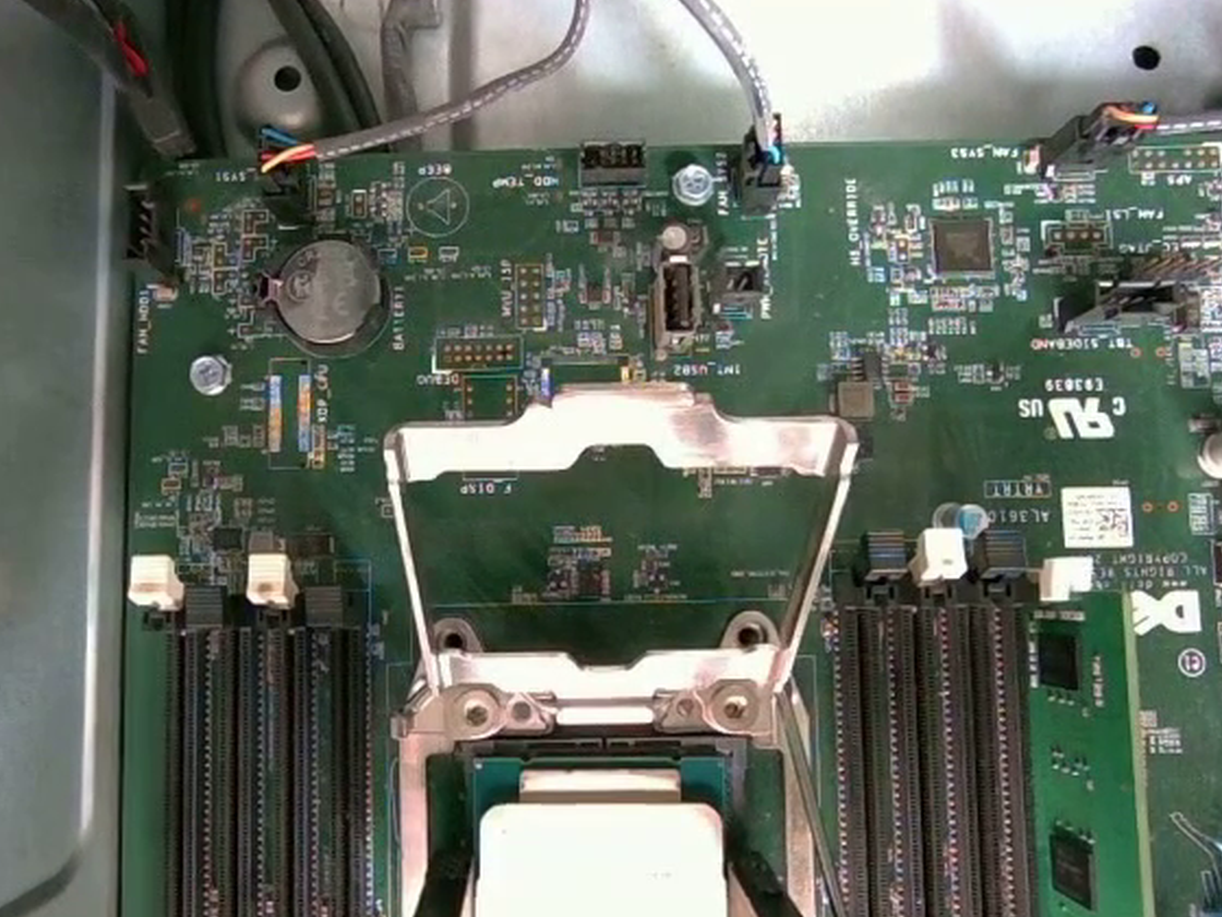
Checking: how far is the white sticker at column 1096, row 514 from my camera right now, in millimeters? 162
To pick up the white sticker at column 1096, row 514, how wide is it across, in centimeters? 1.3
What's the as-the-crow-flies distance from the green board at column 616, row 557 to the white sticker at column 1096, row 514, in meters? 0.091
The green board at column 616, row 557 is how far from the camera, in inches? 6.4
